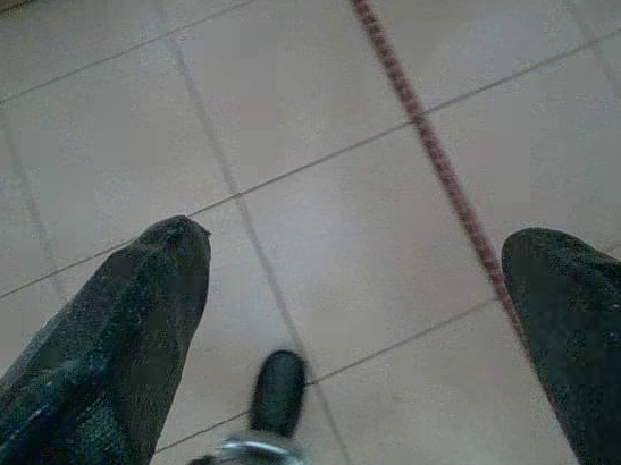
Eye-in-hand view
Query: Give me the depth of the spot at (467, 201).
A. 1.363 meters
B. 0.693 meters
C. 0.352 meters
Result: B. 0.693 meters
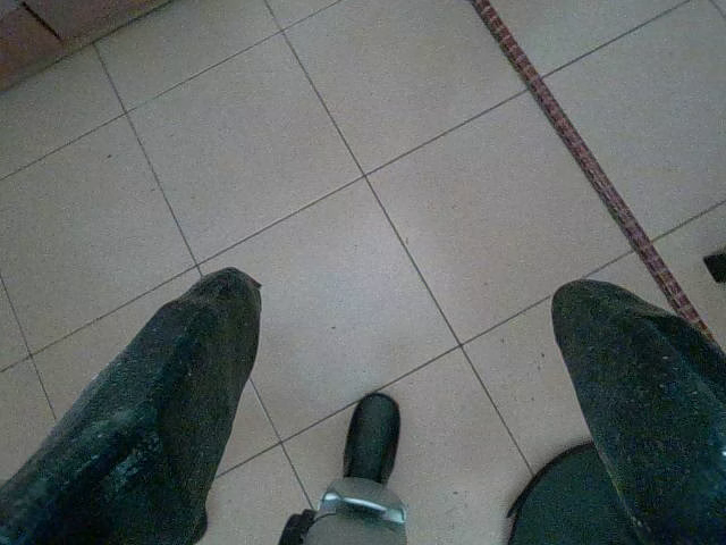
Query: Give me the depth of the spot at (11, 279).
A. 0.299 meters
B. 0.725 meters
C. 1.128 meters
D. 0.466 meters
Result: B. 0.725 meters
